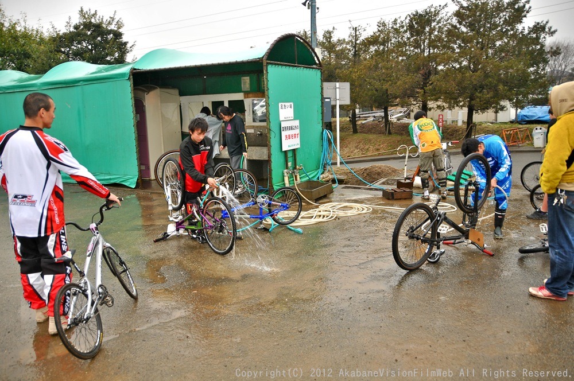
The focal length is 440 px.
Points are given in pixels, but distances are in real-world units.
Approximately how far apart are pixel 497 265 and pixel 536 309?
1171mm

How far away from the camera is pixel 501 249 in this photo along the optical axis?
18.8 ft

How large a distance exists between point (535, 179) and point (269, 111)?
563 centimetres

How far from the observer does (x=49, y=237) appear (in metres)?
3.73

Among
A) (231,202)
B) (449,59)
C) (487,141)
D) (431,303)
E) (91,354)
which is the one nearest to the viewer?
(91,354)

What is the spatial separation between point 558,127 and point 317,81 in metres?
7.20

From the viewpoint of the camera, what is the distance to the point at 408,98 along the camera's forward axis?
78.2ft

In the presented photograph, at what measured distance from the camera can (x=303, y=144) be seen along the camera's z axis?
10062 millimetres

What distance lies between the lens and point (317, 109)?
420 inches

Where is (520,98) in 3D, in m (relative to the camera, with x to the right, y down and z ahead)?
(10.08, -3.96, 19.17)

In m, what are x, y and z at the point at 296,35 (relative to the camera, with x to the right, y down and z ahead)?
(0.20, -3.25, 9.30)

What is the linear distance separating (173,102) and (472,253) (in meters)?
8.25

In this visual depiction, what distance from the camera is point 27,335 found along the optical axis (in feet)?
13.0

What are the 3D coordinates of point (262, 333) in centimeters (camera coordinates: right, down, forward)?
(-21, 122, 381)

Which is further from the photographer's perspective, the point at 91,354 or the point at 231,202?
the point at 231,202

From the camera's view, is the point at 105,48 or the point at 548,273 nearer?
the point at 548,273

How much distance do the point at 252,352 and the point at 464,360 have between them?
1.61 metres

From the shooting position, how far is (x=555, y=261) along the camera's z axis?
13.5ft

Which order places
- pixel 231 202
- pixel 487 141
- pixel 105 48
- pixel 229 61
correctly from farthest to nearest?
pixel 105 48, pixel 229 61, pixel 231 202, pixel 487 141

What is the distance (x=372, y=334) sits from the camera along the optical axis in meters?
3.71

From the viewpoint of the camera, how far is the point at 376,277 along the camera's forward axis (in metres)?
4.92

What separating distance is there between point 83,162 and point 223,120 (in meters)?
4.98

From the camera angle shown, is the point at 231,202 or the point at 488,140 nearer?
the point at 488,140
